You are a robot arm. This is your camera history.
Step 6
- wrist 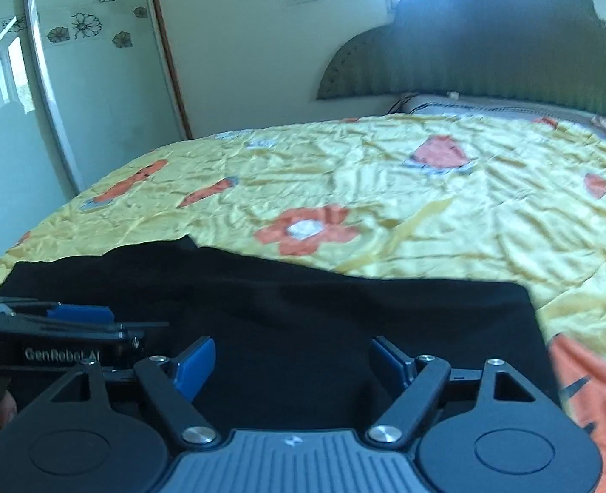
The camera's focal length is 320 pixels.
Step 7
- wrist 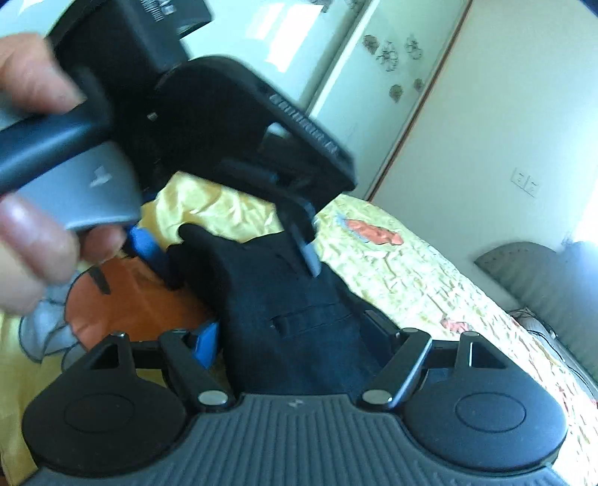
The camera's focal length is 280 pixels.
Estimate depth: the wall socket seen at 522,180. 113.8 centimeters
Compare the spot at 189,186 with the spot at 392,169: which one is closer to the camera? the spot at 189,186
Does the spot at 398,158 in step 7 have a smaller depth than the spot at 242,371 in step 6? nope
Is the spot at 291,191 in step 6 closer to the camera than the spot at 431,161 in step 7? yep
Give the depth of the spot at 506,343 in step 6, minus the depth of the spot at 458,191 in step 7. -123.2 centimeters
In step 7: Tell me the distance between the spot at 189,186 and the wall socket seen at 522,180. 163.0 centimeters
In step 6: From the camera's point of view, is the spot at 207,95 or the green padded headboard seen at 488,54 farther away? the spot at 207,95
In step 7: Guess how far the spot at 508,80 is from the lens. 111.2 centimeters
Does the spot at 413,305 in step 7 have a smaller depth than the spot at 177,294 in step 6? nope
